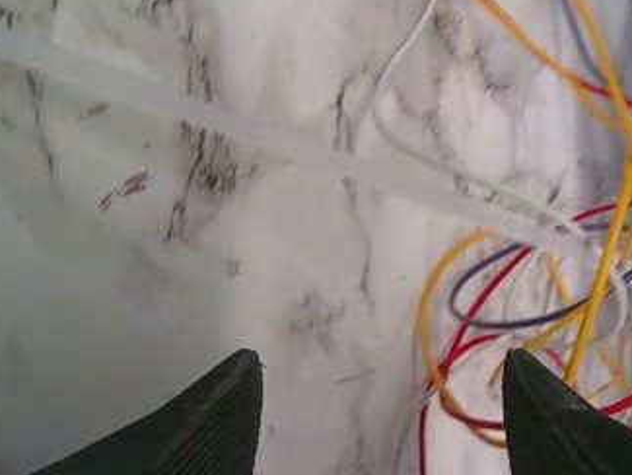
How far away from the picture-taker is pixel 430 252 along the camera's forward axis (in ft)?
0.663

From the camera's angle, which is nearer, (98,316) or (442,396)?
(98,316)

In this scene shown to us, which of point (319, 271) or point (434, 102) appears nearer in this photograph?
point (319, 271)

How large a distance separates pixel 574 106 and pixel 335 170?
0.372ft

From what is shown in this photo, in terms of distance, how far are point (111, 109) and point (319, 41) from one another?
0.055 metres

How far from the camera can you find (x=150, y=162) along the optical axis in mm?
149

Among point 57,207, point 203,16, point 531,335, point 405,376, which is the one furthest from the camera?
point 531,335

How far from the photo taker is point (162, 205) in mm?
151

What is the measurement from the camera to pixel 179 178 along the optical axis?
15.3 cm

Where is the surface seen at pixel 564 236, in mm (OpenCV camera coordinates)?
(83, 0, 247)

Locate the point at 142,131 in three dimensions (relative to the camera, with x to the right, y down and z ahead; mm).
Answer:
(-32, -20, 148)

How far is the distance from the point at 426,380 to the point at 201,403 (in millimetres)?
99

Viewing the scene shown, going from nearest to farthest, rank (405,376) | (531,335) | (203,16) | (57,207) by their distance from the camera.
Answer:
(57,207) < (203,16) < (405,376) < (531,335)

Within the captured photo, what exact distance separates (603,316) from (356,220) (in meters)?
0.128

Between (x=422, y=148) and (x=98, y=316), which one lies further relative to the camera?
(x=422, y=148)

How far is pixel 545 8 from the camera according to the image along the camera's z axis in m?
0.240

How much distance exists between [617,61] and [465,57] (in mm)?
92

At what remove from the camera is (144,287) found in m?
0.148

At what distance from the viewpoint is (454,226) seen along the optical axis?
0.208 m

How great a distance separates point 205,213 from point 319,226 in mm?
30

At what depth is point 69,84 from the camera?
13.9 centimetres

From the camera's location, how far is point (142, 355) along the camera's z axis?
147 millimetres

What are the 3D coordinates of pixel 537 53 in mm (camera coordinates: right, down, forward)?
(70, -58, 238)
